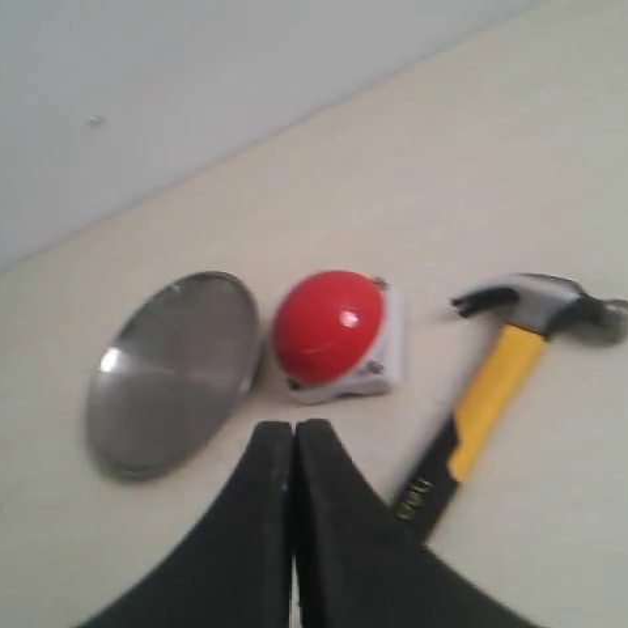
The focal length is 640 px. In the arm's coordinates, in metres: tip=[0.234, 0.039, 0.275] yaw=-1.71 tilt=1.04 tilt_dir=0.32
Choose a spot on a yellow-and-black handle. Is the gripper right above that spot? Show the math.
Yellow-and-black handle: at (450, 457)
Spot straight below the gripper: (625, 600)
Error right in the picture ≈ -0.075 m
Error up in the picture ≈ 0.080 m
Picture right, in the arm's axes = (cos(yaw), sin(yaw)) = (cos(-1.71), sin(-1.71)) = (-0.139, -0.990)
Picture up, in the arm's axes = (-sin(yaw), cos(yaw)) = (0.990, -0.139)
Move = error right * picture right + error up * picture up = -0.075 * (-0.139, -0.990) + 0.080 * (0.990, -0.139) = (0.090, 0.063) m
Target = tip + move = (0.234, 0.039) + (0.090, 0.063) = (0.324, 0.102) m
Length of the move = sqrt(0.090^2 + 0.063^2) = 0.110 m
Lined up (within 0.02 m)? 0.110 >= 0.02, so no
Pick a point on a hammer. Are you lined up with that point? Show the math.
Hammer: at (548, 304)
Spot straight below the gripper: (625, 600)
Error right in the picture ≈ -0.002 m
Error up in the picture ≈ 0.165 m
Picture right, in the arm's axes = (cos(yaw), sin(yaw)) = (cos(-1.71), sin(-1.71)) = (-0.139, -0.990)
Picture up, in the arm's axes = (-sin(yaw), cos(yaw)) = (0.990, -0.139)
Move = error right * picture right + error up * picture up = -0.002 * (-0.139, -0.990) + 0.165 * (0.990, -0.139) = (0.164, -0.021) m
Target = tip + move = (0.234, 0.039) + (0.164, -0.021) = (0.398, 0.018) m
Length of the move = sqrt(0.164^2 + (-0.021)^2) = 0.165 m
Lined up (within 0.02 m)? 0.165 >= 0.02, so no
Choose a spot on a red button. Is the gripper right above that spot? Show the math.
Red button: at (329, 321)
Spot straight below the gripper: (625, 600)
Error right in the picture ≈ -0.134 m
Error up in the picture ≈ 0.172 m
Picture right, in the arm's axes = (cos(yaw), sin(yaw)) = (cos(-1.71), sin(-1.71)) = (-0.139, -0.990)
Picture up, in the arm's axes = (-sin(yaw), cos(yaw)) = (0.990, -0.139)
Move = error right * picture right + error up * picture up = -0.134 * (-0.139, -0.990) + 0.172 * (0.990, -0.139) = (0.189, 0.109) m
Target = tip + move = (0.234, 0.039) + (0.189, 0.109) = (0.423, 0.148) m
Length of the move = sqrt(0.189^2 + 0.109^2) = 0.218 m
Lined up (within 0.02 m)? 0.218 >= 0.02, so no
